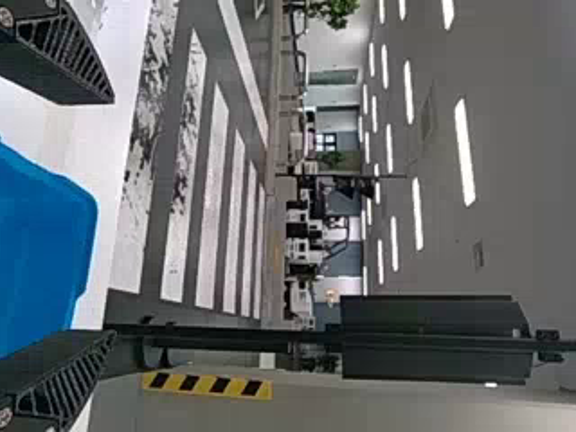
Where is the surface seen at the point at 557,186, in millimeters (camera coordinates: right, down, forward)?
(1867, -208, 2856)

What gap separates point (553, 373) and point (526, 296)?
1.927 ft

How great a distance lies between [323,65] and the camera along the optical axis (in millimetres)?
7435

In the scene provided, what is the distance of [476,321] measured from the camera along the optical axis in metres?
1.624

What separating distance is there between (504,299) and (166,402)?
1.857 meters

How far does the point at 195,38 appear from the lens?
10.793ft

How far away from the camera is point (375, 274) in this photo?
685.3 centimetres

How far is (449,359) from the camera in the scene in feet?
5.174

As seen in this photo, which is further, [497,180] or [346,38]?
[346,38]

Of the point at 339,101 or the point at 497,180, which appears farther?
the point at 339,101

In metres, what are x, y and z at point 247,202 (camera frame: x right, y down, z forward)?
(-0.559, -0.184, 5.294)

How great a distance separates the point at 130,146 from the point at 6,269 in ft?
6.320

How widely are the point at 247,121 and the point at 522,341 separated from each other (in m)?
4.382

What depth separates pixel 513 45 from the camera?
3.483m

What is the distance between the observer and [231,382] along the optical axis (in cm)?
225.0

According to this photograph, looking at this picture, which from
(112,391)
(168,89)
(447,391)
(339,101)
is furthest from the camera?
(339,101)

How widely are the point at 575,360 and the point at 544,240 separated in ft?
2.707

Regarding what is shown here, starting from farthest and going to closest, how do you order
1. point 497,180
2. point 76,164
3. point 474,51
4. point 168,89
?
point 474,51 > point 497,180 > point 168,89 > point 76,164

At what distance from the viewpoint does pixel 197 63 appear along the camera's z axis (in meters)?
3.322

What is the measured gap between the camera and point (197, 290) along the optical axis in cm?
333.1

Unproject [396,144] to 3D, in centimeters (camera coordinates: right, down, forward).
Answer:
(183.3, -121.0, 679.2)

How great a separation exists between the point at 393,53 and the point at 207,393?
6448 millimetres

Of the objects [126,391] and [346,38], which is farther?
[346,38]
